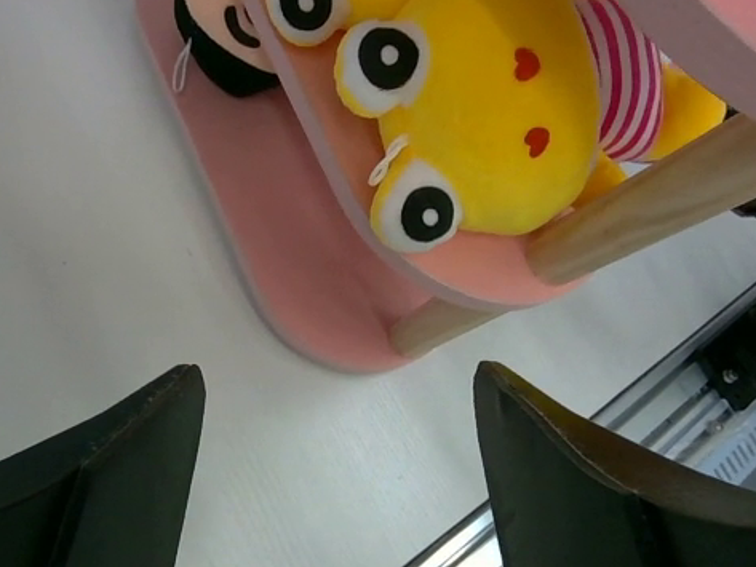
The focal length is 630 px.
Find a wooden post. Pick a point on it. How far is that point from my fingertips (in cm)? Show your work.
Where the fingertips would meet: pixel (336, 380), depth ≈ 14.9 cm
Wooden post: pixel (742, 158), depth ≈ 21.3 cm
Ahead = object depth - fingertip depth = 21.3 - 14.9 = 6.4 cm
Right of the fingertips ≈ 14.0 cm
Down from the fingertips ≈ -6.8 cm
Total distance = sqrt(ahead^2 + right^2 + down^2) = sqrt(6.4^2 + 14.0^2 + (-6.8)^2) = 16.8 cm
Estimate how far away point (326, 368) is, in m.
0.47
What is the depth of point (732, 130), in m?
0.21
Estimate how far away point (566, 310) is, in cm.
56.6
